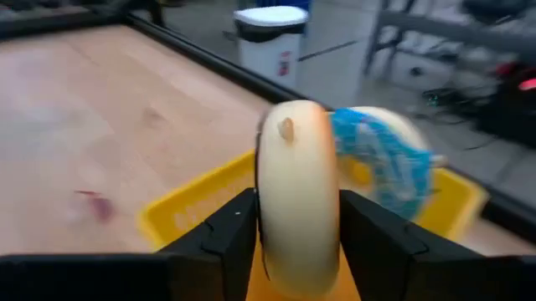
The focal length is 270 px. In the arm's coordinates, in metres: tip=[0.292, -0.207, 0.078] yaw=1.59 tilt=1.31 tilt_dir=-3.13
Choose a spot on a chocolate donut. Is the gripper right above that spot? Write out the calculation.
Chocolate donut: pixel (297, 192)
Spot straight below the gripper: (295, 198)
Offset right in the picture ≈ -0.002 m
Offset up in the picture ≈ -0.015 m, ignoring height (the point only appears above the landing spot because of the viewpoint)
Picture right, in the arm's axes = (cos(yaw), sin(yaw)) = (cos(1.59), sin(1.59)) = (-0.019, 1.000)
Picture up, in the arm's axes = (-sin(yaw), cos(yaw)) = (-1.000, -0.019)
Move = offset right × picture right + offset up × picture up = -0.002 × (-0.019, 1.000) + (-0.015) × (-1.000, -0.019) = (0.015, -0.002) m
Goal = tip + move = (0.292, -0.207) + (0.015, -0.002) = (0.307, -0.209) m
Distance to move = √(0.015² + (-0.002)²) = 0.015 m
Lined up (within 0.02 m)? 0.015 < 0.02, so yes
